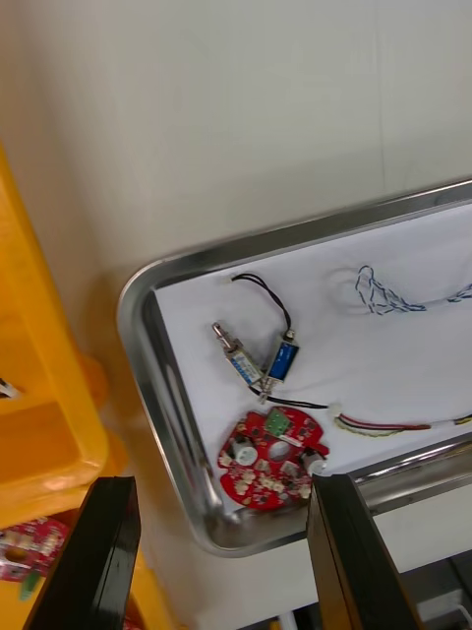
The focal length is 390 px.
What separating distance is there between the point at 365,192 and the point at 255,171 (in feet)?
0.254

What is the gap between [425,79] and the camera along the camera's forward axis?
0.240m

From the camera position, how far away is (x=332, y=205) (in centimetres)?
25.6

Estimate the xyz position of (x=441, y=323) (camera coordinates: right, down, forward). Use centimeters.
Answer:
(16.8, 1.4, 30.1)

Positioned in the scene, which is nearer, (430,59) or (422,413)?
(430,59)

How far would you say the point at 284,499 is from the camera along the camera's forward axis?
0.318 m

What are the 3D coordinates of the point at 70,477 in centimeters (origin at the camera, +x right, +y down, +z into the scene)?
(-8.6, 9.5, 21.1)

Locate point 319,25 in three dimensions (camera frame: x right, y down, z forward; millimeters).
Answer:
(53, -161, 219)

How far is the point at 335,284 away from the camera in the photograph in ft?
0.898

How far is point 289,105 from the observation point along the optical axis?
9.08 inches

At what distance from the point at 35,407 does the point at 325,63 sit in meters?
0.287

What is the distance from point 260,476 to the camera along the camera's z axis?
30.7cm

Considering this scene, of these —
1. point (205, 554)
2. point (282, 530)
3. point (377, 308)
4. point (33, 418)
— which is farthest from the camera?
point (205, 554)

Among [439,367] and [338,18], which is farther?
[439,367]

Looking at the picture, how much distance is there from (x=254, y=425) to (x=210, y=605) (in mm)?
219

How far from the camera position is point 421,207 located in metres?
0.236

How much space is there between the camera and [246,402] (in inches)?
11.54

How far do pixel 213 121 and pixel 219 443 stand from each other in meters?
0.229

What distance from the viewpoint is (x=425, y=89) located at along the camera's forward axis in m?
0.242

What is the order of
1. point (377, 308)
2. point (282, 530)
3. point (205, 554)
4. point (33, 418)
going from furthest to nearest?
point (205, 554), point (282, 530), point (377, 308), point (33, 418)

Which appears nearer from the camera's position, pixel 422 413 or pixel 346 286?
pixel 346 286

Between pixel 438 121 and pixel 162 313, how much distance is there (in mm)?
220

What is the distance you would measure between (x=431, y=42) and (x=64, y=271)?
265 mm
